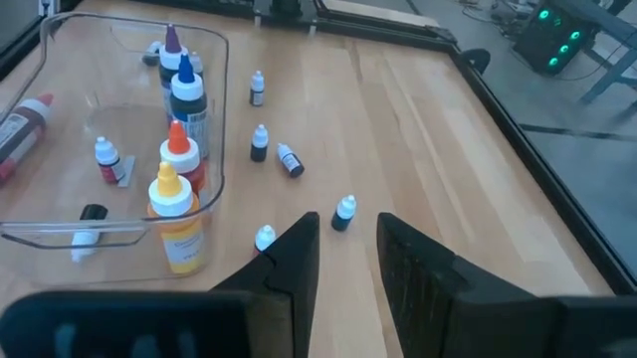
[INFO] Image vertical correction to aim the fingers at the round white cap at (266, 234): down
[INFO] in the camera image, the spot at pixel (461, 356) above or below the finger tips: below
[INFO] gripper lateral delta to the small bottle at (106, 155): 20.7 cm to the left
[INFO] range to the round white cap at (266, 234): 27.7 cm
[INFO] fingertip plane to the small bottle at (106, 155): 19.0 cm
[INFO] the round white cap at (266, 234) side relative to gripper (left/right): left
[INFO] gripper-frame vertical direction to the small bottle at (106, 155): down
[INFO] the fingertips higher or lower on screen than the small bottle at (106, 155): lower
